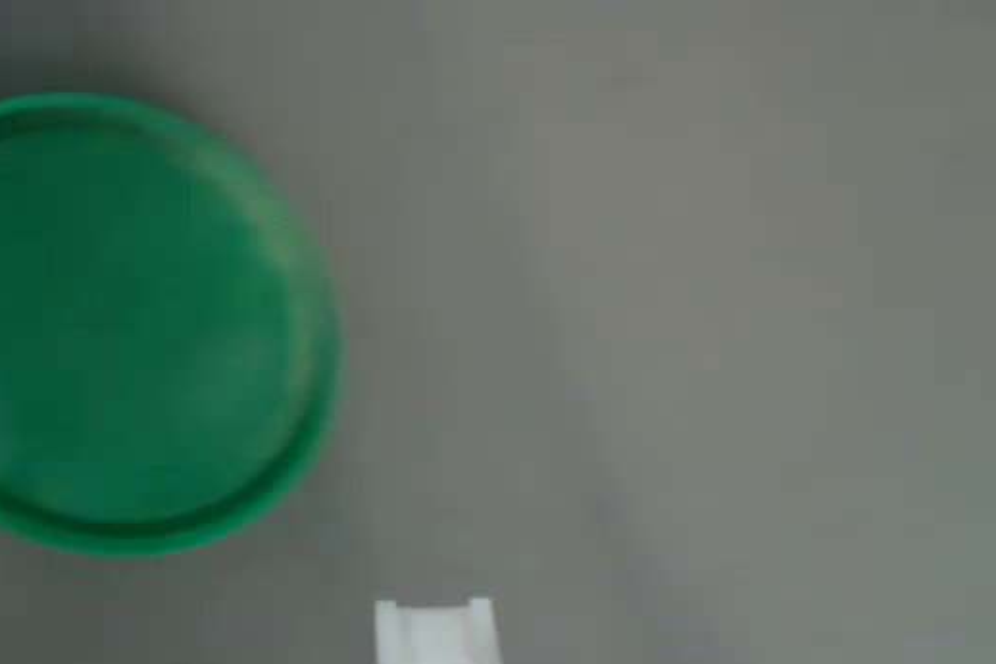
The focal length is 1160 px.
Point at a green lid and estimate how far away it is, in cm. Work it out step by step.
Position in the image: (93, 316)
Edge pixels: (92, 95), (92, 553)
Apparent size = 553 − 95 = 458 px
Real size ≈ 8.6 cm
Depth = focal length × real size ÷ apparent size = 1160 × 8.6 ÷ 458 = 21.8 cm
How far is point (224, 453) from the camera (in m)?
0.228
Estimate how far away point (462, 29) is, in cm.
20.4
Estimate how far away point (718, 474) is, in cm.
23.6
